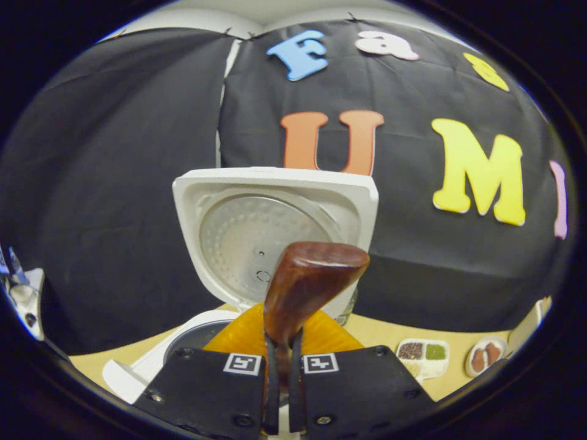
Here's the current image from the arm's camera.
Q: Distance of pixel x=383, y=206 from the lens?
A: 0.486 m
Q: Could you work out the distance between the spot at x=309, y=281 and pixel x=383, y=206?
A: 0.481 m
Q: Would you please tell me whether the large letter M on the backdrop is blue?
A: No, it is yellow.
Q: Give the range difference of pixel x=242, y=305 relative to the spot at x=309, y=281.
A: 0.202 m
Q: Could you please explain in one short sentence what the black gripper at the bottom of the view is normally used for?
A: It is normally used for grasping and holding objects.
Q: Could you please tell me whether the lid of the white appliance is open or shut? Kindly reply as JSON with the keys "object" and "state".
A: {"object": "lid of the white appliance", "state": "open"}
Q: For this image, determine the depth of pixel x=260, y=217.
A: 0.206 m
